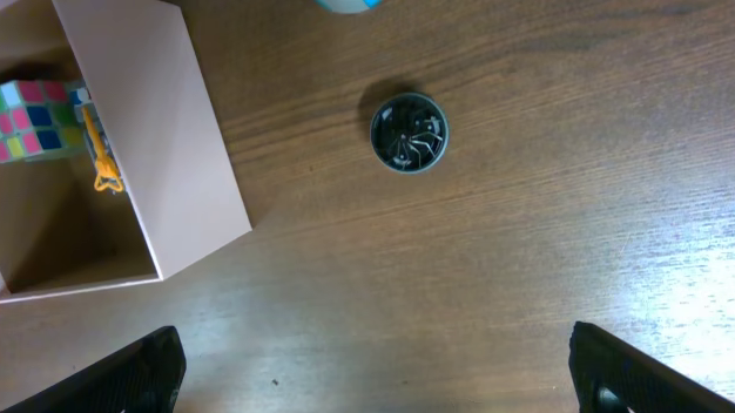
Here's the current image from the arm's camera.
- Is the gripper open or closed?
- The gripper is open, with its two fingers wide apart.
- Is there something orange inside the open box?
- Yes, there is.
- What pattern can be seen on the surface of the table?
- The table has a wood grain pattern with darker streaks.
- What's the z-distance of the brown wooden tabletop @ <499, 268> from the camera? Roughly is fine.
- Estimated at 29 cm.
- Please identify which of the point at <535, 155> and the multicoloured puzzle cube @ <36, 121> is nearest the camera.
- The closer one is the point at <535, 155>.
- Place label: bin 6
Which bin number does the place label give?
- Bin 6
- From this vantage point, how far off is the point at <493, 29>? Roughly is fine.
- Somewhere near 24 cm.
